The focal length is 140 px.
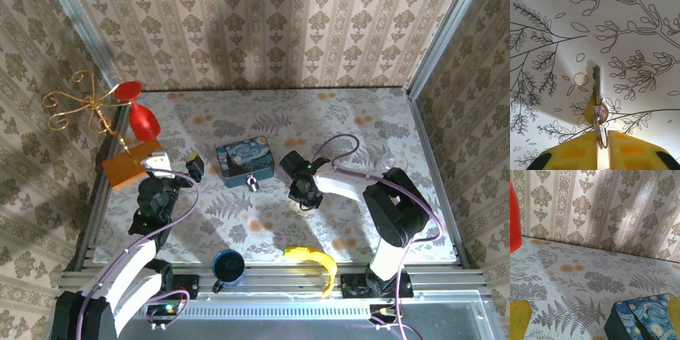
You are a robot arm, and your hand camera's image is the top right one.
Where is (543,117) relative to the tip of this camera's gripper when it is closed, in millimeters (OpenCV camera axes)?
(-43, -12, 7)

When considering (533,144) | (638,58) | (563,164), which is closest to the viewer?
(563,164)

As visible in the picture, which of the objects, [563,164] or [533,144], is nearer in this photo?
[563,164]

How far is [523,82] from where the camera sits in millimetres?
95

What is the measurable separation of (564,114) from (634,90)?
5.1 centimetres

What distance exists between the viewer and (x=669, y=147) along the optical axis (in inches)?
3.69

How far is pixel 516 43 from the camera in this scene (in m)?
0.09

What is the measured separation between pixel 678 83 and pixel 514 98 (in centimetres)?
11.0

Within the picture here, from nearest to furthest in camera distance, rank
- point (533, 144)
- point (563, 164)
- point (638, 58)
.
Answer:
point (563, 164) < point (638, 58) < point (533, 144)

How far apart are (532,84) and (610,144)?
64mm

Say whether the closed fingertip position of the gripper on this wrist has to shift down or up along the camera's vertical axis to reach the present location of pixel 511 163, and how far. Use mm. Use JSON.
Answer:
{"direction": "down", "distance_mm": 30}

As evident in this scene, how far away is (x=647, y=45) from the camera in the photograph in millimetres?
78

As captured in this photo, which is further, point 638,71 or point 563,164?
point 638,71

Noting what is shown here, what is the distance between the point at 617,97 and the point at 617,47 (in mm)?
31

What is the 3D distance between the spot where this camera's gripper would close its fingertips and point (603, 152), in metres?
0.02

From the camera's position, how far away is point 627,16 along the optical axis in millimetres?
75

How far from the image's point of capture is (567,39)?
83 millimetres

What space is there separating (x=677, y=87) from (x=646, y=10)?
48mm

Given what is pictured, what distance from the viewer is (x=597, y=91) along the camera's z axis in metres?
0.09

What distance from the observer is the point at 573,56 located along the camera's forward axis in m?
0.09

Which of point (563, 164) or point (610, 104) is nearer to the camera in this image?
point (563, 164)

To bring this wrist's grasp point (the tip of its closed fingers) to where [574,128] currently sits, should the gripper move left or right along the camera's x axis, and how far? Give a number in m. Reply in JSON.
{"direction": "left", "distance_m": 0.020}

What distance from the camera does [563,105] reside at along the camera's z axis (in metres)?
0.10

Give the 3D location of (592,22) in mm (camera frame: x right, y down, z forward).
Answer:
(-1, -36, 79)

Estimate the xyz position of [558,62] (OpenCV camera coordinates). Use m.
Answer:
(-0.023, -0.014, 0.088)

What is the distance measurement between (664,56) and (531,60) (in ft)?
0.27

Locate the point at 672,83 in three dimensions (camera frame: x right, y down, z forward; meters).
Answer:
(0.048, -0.001, 0.082)
